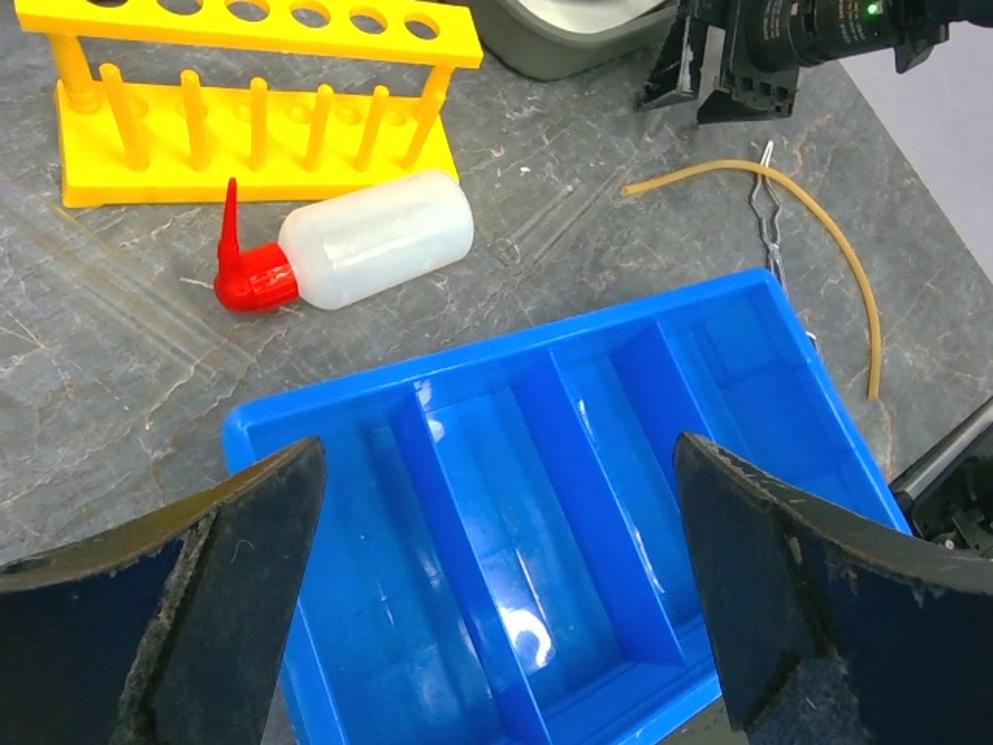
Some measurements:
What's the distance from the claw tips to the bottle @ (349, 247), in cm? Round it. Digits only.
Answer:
22
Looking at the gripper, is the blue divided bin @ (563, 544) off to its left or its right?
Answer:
right
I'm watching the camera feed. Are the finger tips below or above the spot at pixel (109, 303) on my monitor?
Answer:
below
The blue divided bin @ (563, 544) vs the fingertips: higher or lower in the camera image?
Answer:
lower
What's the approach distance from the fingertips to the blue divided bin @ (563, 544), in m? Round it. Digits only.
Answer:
0.07
